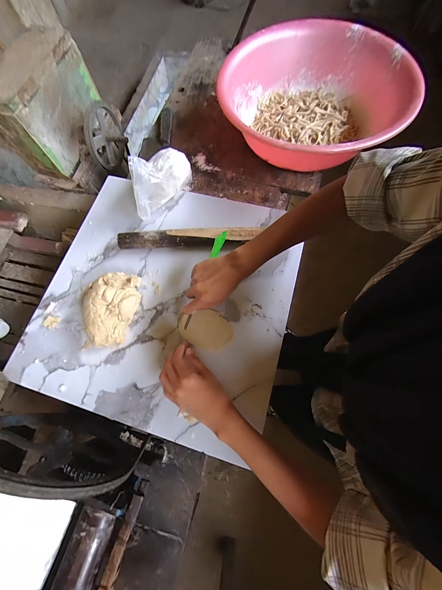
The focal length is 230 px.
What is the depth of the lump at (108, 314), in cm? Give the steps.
Edges: (111, 272), (111, 347)
Physical size ≈ 14.3 cm
Apparent size = 347 - 272 = 75 px
Depth = focal length × physical size / apparent size = 230 × 14.3 / 75 = 43.9 cm
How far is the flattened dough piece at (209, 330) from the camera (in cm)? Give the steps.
Edges: (178, 330), (233, 330)
Physical size ≈ 10.4 cm
Apparent size = 233 - 178 = 55 px
Depth = focal length × physical size / apparent size = 230 × 10.4 / 55 = 43.5 cm
